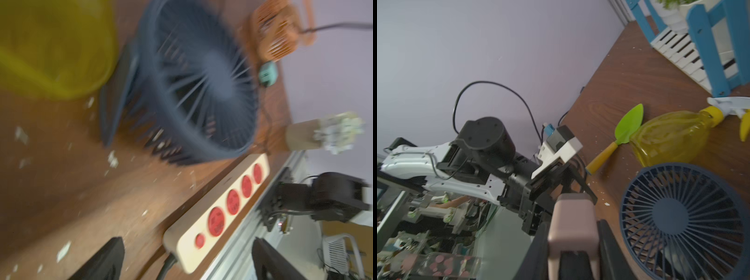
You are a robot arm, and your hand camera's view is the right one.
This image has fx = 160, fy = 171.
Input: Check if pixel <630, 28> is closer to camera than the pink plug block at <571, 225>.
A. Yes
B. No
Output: B
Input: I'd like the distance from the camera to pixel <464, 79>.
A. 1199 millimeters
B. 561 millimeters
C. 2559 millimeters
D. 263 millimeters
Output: B
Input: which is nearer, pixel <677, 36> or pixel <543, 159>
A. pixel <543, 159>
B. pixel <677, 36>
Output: A
